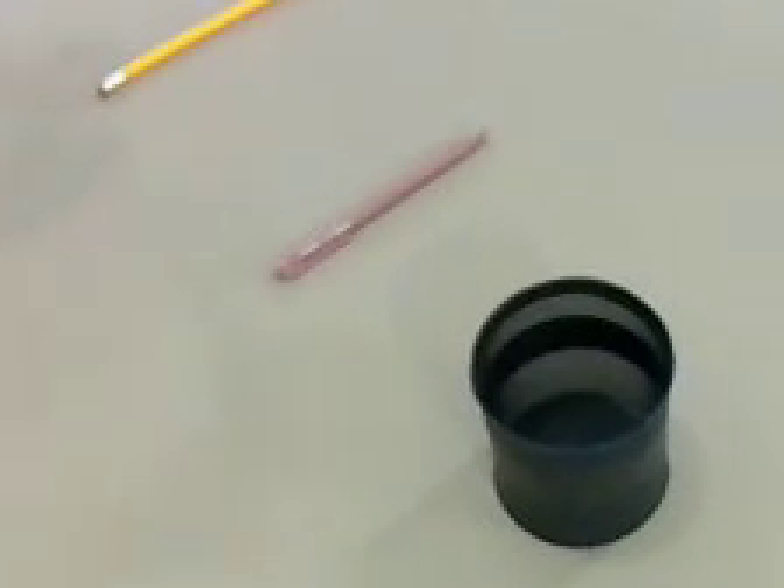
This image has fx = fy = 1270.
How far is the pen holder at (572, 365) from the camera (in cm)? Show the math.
True span ≈ 11.6 cm
Opposite edges: (572, 281), (572, 544)
Apparent span = 544 - 281 = 263 px
Depth = focal length · true span / apparent span = 1270 · 11.6 / 263 = 56.0 cm
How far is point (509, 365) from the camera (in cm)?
54.6
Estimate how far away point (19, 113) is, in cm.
73.2
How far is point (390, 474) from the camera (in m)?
0.604
